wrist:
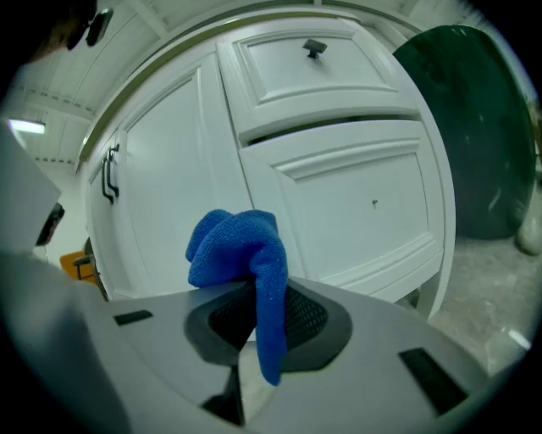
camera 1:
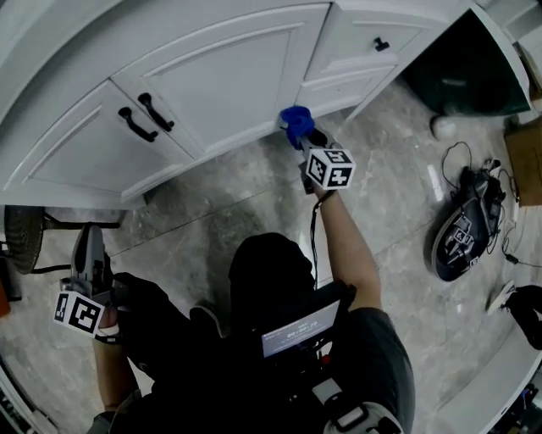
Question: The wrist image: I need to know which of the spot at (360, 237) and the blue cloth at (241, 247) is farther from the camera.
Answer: The spot at (360, 237)

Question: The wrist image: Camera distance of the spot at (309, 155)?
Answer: Around 12.8 centimeters

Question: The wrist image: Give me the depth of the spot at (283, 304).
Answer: Around 6.6 centimeters

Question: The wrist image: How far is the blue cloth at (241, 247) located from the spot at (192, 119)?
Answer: Around 19.6 centimeters

